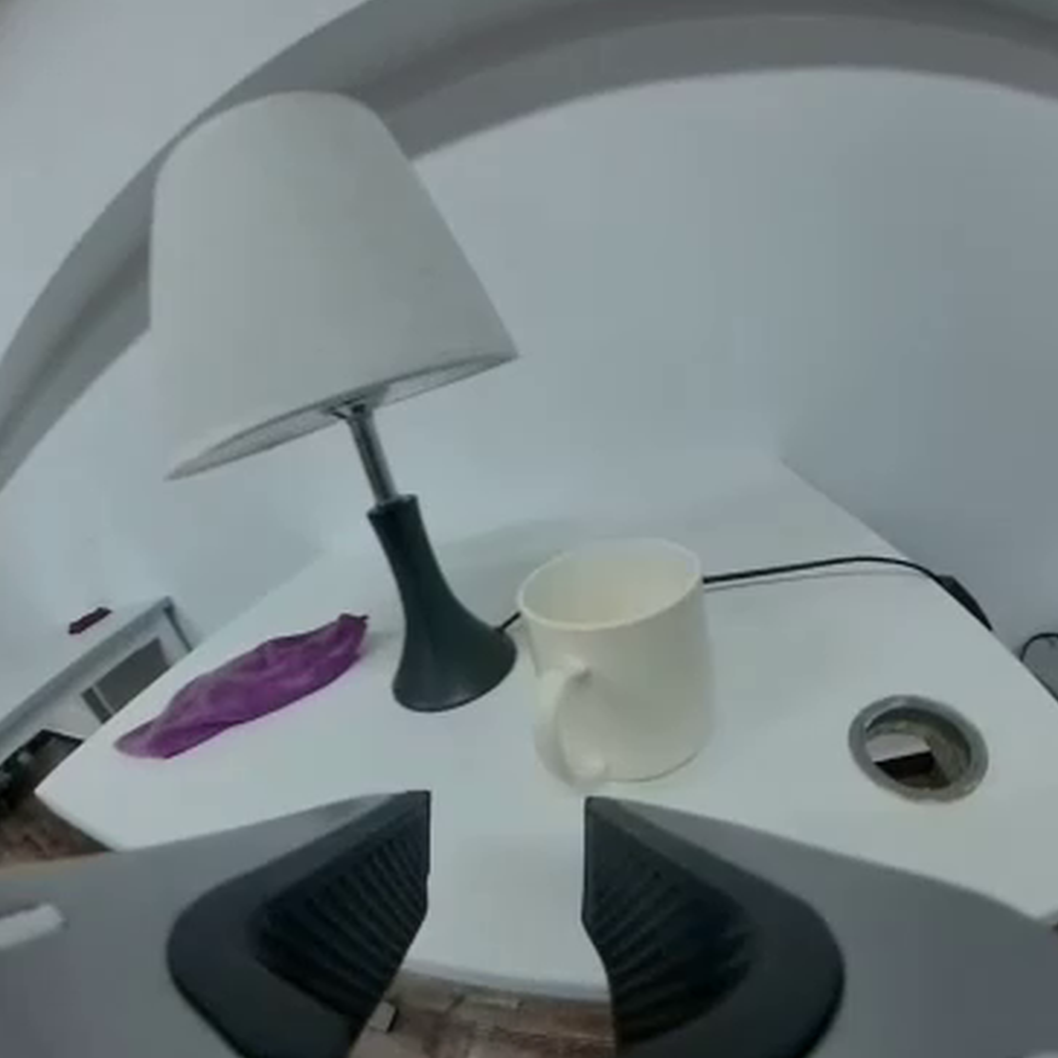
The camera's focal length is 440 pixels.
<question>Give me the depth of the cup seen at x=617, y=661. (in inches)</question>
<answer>6.5 in</answer>
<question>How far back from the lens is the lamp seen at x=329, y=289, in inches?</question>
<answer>6.0 in</answer>
